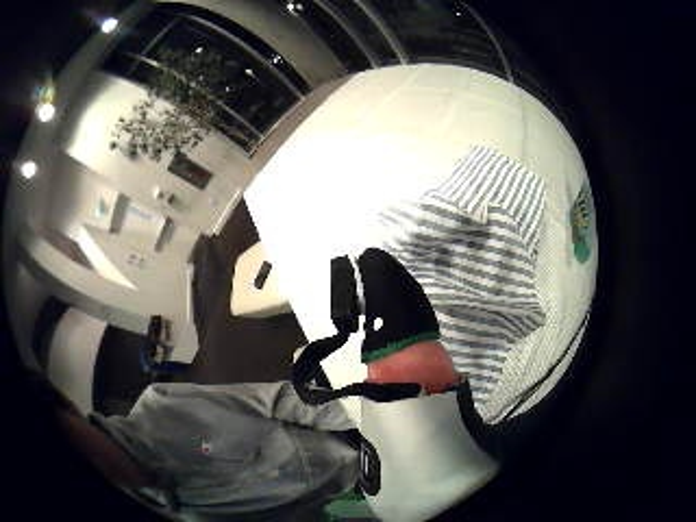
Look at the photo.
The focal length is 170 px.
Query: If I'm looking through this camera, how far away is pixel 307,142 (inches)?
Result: 20.9 inches
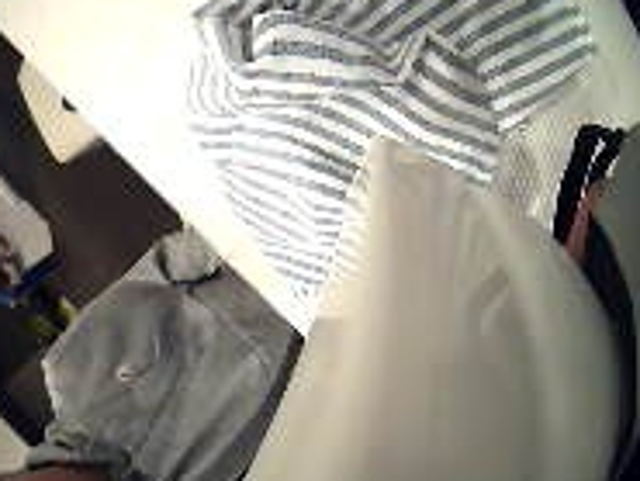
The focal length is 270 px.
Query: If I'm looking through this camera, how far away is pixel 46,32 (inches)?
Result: 6.1 inches
